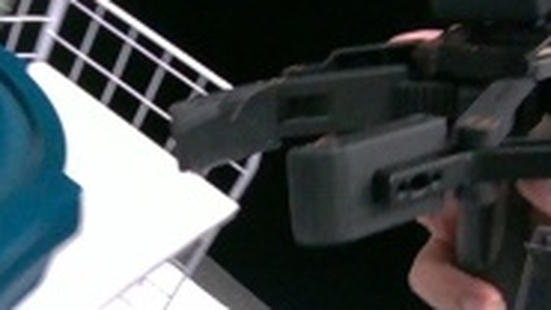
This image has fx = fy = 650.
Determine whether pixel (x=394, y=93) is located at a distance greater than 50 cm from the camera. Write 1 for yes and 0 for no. 0
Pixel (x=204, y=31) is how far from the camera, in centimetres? 128.4
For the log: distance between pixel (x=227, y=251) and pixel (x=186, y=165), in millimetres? 1241
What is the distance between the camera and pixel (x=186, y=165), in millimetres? 230
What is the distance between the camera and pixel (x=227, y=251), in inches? 57.1
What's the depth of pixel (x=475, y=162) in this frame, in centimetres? 17.6
